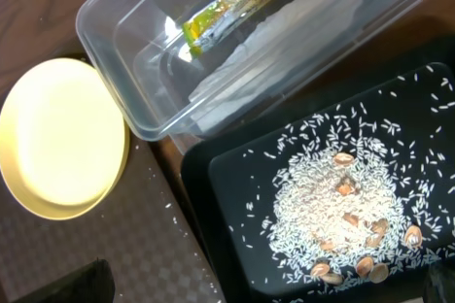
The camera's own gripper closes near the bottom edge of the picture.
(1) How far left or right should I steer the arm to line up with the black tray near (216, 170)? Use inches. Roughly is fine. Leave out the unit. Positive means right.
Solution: -2
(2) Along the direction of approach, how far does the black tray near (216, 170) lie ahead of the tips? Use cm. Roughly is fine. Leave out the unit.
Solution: 23
